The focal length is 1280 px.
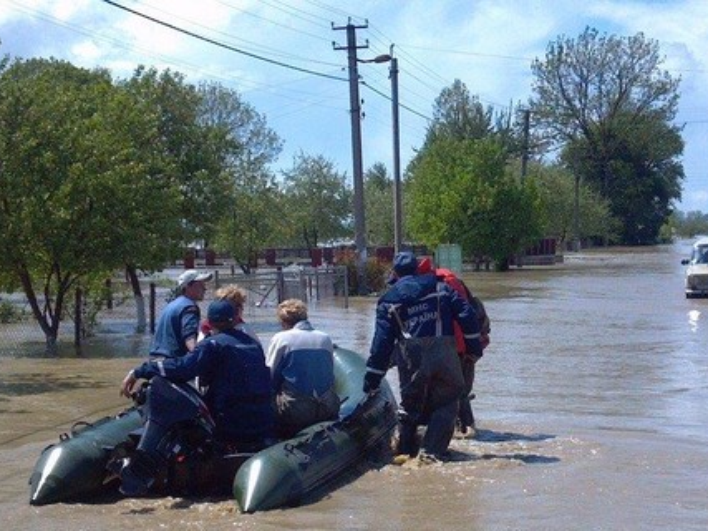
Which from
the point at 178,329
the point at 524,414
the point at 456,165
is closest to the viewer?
the point at 178,329

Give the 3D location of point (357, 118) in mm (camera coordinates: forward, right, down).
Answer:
(36819, 96, -4224)

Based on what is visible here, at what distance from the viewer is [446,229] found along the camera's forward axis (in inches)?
2274

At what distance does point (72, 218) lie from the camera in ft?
68.9

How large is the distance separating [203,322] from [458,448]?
2.43 meters

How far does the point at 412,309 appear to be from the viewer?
33.4ft

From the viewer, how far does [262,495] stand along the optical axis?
8.57 meters

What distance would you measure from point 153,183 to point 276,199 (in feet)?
129

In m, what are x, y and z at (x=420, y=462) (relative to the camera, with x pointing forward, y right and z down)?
(10.13, 0.53, 1.56)

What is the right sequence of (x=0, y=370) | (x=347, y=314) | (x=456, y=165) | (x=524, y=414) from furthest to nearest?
(x=456, y=165)
(x=347, y=314)
(x=0, y=370)
(x=524, y=414)

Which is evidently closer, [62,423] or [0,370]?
[62,423]

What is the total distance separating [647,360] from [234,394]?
10.8 metres

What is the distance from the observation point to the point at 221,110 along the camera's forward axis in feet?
262

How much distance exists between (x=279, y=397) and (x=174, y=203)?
549 inches

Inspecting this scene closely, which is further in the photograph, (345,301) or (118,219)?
(345,301)

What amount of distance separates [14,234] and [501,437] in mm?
11415

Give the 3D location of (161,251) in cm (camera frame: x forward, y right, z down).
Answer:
(2447, -367, -27)

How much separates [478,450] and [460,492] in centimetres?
165

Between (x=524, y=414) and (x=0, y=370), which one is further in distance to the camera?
(x=0, y=370)

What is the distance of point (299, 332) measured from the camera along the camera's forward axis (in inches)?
402

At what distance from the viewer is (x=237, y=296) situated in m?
9.95

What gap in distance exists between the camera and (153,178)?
86.5 feet

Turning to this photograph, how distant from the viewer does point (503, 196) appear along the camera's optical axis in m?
58.0
